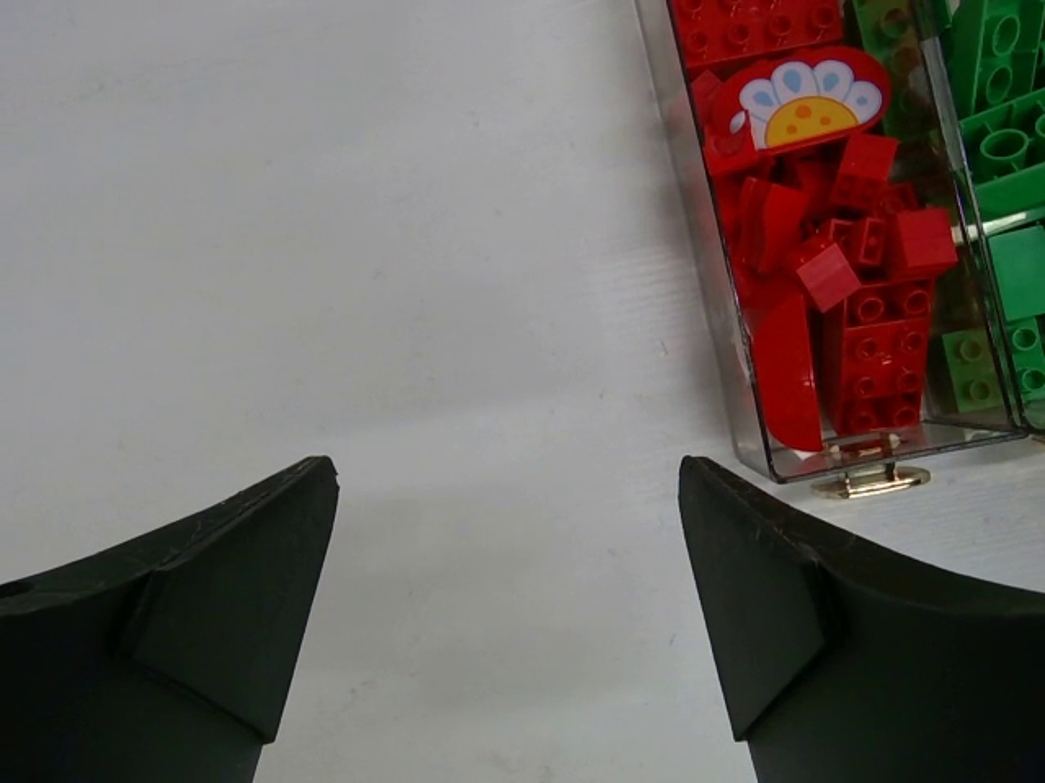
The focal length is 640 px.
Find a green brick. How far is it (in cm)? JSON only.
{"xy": [1018, 252], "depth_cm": 22.7}
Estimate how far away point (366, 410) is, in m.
0.294
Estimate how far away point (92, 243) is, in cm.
31.3
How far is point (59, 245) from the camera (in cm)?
31.5
